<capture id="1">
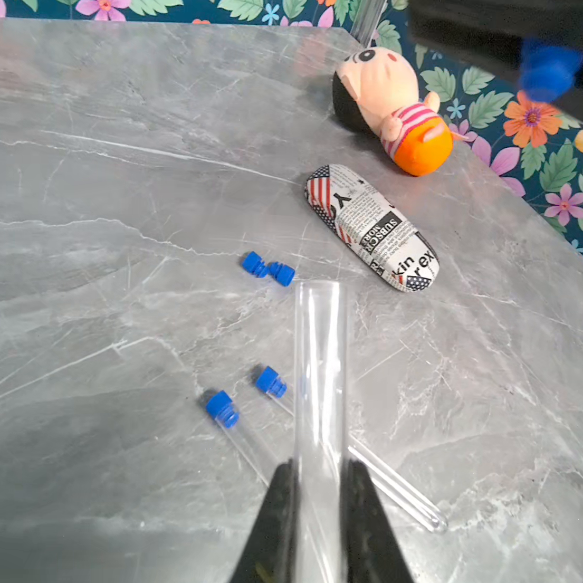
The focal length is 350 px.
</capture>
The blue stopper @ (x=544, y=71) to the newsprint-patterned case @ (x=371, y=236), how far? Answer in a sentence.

Going straight from the blue stopper @ (x=544, y=71) to the newsprint-patterned case @ (x=371, y=236) covers 0.246 metres.

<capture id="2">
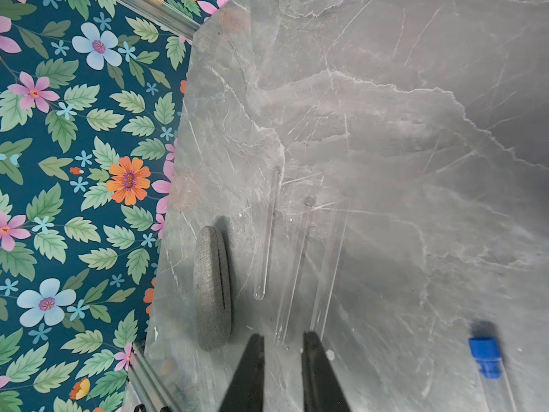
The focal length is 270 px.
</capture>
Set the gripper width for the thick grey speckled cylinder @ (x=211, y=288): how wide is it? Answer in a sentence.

Edge to edge, the thick grey speckled cylinder @ (x=211, y=288) spans 0.054 metres.

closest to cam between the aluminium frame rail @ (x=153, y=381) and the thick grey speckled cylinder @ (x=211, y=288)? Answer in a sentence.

Of the aluminium frame rail @ (x=153, y=381) and the thick grey speckled cylinder @ (x=211, y=288), nearest the camera position is the thick grey speckled cylinder.

